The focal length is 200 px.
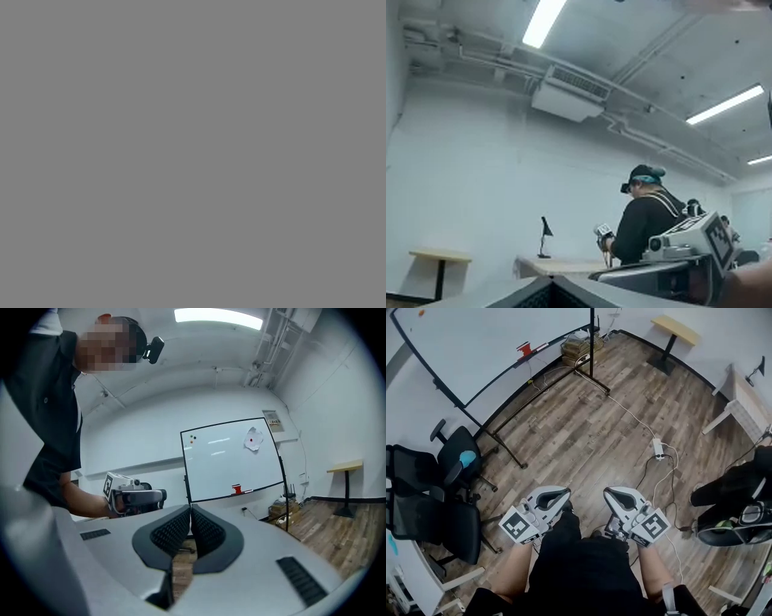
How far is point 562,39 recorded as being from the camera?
242.8 centimetres

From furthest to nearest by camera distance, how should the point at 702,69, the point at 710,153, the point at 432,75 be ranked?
the point at 710,153
the point at 702,69
the point at 432,75

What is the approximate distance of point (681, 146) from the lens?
4.31 meters

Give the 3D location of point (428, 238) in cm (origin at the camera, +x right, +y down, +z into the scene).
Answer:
(-175.8, 98.9, 185.0)

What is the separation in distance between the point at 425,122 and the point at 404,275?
6.439 feet

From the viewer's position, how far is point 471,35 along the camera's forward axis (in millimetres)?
2051

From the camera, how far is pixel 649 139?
11.798 ft

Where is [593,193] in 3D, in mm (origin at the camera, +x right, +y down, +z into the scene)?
(233, 634, 3226)

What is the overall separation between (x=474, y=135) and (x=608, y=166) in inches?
87.24

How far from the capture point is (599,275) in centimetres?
16.7

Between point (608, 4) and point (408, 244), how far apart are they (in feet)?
11.58

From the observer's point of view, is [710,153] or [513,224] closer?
[513,224]

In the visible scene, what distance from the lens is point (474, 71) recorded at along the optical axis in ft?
8.72

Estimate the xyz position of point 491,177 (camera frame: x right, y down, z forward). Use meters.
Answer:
(-1.154, 0.301, 2.488)

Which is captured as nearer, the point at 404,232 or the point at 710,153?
the point at 404,232

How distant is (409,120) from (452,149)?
73.1cm

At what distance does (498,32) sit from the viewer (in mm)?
2117

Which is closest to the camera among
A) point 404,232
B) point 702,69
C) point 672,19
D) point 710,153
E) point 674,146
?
point 404,232

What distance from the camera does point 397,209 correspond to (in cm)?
174.6

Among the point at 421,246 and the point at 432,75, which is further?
the point at 432,75

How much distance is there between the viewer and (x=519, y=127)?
114.70 inches

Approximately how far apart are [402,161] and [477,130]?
107.2cm

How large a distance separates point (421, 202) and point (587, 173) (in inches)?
95.99
